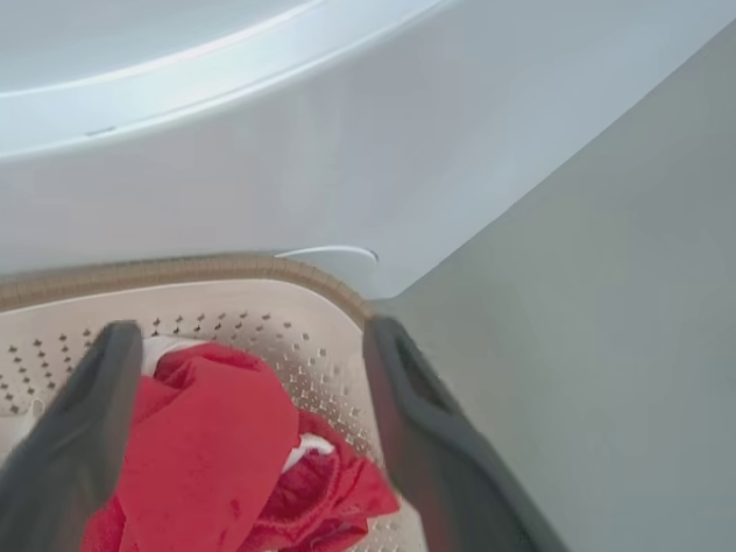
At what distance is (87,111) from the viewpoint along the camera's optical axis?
0.613 feet

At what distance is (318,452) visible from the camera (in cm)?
30.1

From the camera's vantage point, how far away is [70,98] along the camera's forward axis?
0.184 meters

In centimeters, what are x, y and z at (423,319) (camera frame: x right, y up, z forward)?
(4.7, -3.9, 52.2)

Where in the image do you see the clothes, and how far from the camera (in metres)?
[206, 465], 0.243 metres

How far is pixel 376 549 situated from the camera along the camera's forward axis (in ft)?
0.992

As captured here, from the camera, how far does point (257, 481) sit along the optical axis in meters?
0.251

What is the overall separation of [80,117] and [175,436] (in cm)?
14.0

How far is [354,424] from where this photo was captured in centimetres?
31.9

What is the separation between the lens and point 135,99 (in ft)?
0.625

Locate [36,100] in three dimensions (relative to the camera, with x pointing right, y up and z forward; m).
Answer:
(-0.115, 0.062, 0.181)

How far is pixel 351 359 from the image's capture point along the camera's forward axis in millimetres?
316
